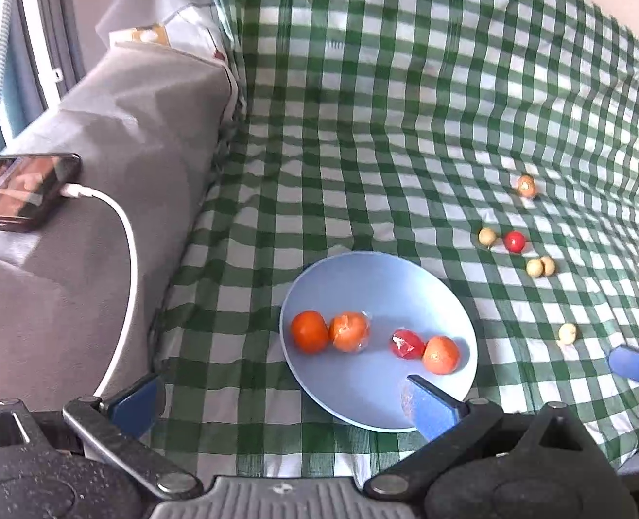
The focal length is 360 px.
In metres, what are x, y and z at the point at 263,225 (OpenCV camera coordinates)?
(-0.067, -0.041, 0.429)

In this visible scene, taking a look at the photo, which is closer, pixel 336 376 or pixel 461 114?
pixel 336 376

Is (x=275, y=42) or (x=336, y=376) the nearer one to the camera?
(x=336, y=376)

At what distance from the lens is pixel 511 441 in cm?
7.6

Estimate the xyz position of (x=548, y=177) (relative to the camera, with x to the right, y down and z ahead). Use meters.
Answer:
(0.479, -0.179, 0.632)

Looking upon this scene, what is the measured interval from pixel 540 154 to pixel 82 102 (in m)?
0.804

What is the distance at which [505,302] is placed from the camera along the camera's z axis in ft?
1.352

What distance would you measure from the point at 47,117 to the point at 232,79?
0.273m

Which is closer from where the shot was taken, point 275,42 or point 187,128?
point 187,128

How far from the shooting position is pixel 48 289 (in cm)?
17.3

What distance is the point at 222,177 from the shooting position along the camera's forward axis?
0.481m

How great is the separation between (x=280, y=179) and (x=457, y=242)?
10.17 inches

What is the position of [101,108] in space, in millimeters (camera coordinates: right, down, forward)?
(-208, -154, 285)

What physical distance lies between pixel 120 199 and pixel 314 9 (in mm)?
487

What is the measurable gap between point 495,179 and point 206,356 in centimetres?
56.7

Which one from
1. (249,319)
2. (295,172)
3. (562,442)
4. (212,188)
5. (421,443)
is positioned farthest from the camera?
(295,172)

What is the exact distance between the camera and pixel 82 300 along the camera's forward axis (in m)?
0.190

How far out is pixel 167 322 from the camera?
312mm

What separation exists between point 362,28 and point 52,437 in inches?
26.07

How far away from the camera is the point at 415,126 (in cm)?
63.3

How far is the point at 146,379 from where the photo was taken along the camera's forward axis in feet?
0.396

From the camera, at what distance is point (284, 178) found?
498mm

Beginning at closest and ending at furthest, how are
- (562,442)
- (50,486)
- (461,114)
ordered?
(50,486) → (562,442) → (461,114)
